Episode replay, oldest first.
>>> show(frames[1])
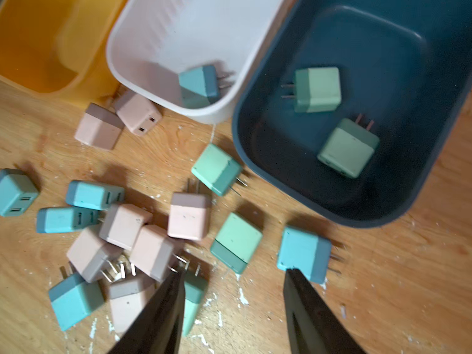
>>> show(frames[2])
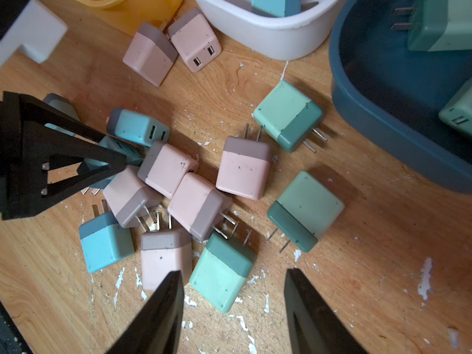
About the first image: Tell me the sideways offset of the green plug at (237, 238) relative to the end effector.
Right: 0.003 meters.
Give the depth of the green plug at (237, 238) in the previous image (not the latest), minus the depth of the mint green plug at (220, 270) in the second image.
0.047 meters.
